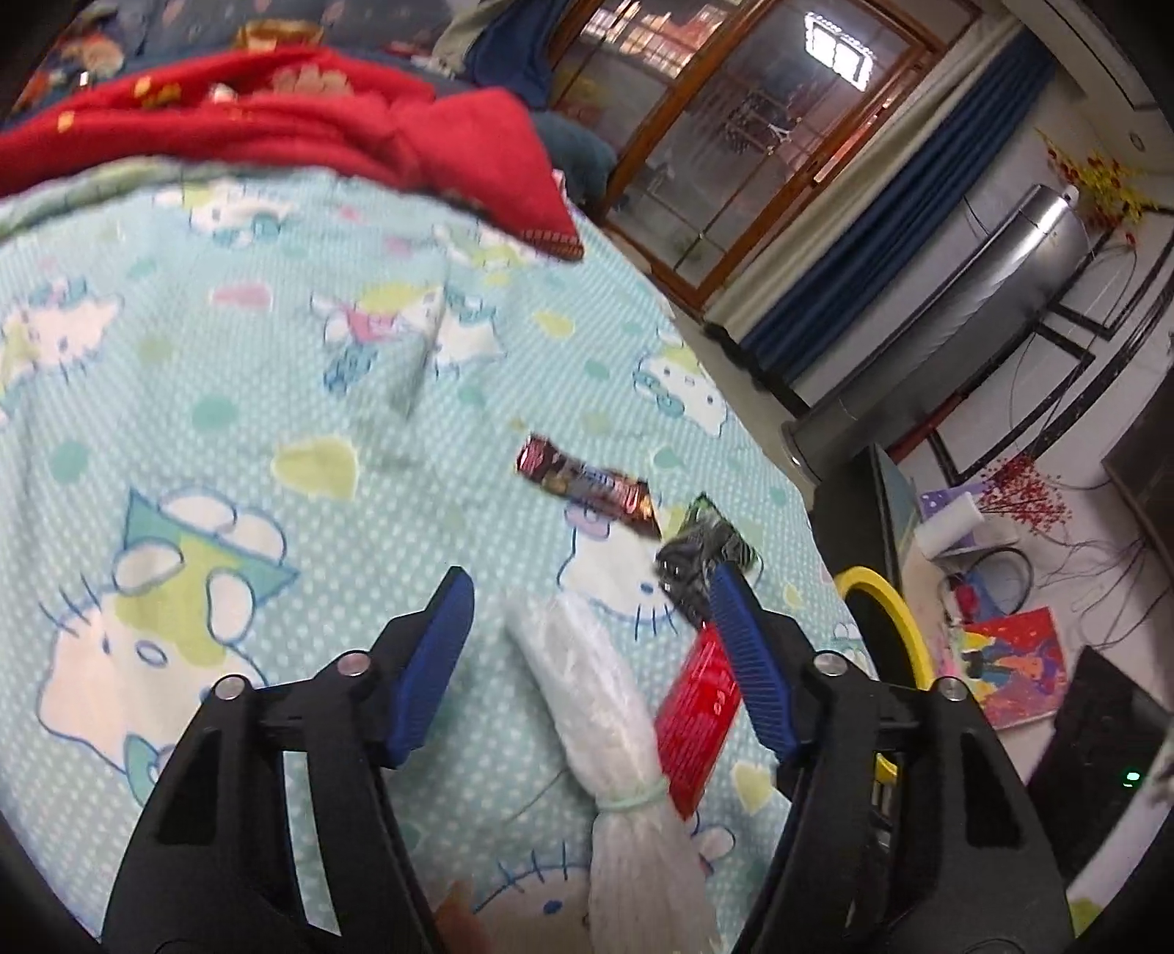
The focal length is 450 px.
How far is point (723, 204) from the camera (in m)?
1.989
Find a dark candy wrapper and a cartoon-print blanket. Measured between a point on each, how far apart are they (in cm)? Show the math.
Dark candy wrapper: pixel (617, 494), depth ≈ 22.2 cm
Cartoon-print blanket: pixel (271, 395), depth ≈ 15.5 cm
Gap in the image plane ≈ 15.4 cm
Depth gap = 22.2 - 15.5 = 6.7 cm
Straight-line distance = sqrt(gap in the image plane^2 + depth gap^2) = sqrt(15.4^2 + 6.7^2) = 16.8 cm
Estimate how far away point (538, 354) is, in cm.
27.4
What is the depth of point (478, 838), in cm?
10.3
